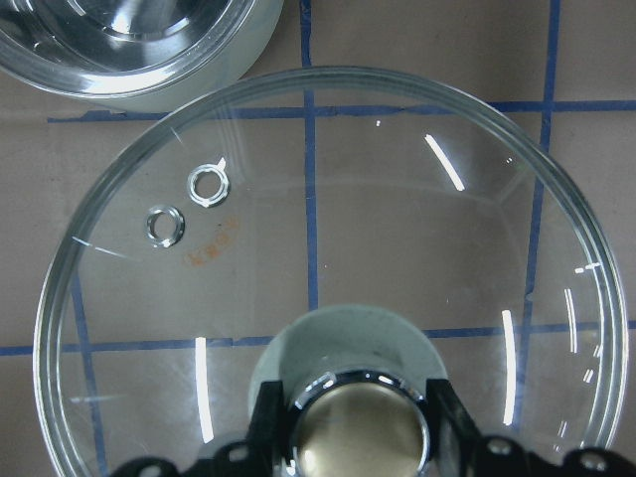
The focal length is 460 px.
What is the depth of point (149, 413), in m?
0.450
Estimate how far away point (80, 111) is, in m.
0.439
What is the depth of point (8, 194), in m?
0.453
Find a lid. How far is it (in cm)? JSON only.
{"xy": [296, 193], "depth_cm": 46.6}
